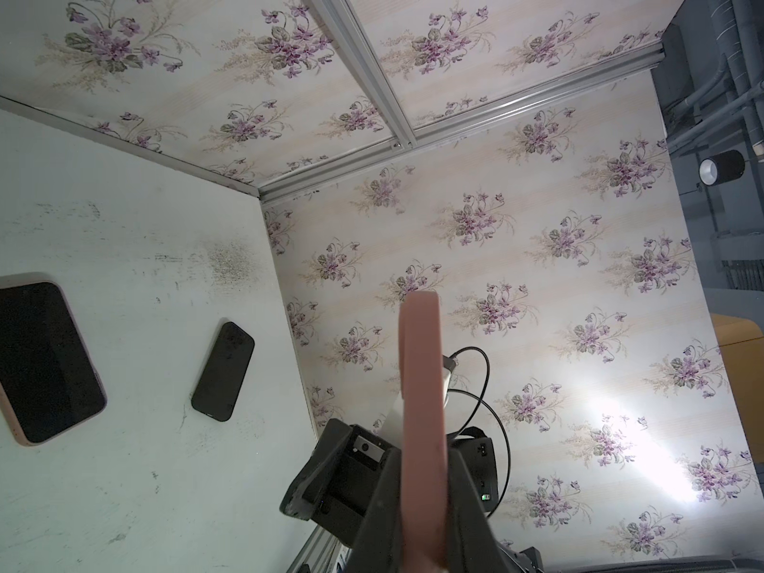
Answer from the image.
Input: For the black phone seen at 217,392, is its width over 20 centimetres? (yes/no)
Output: No
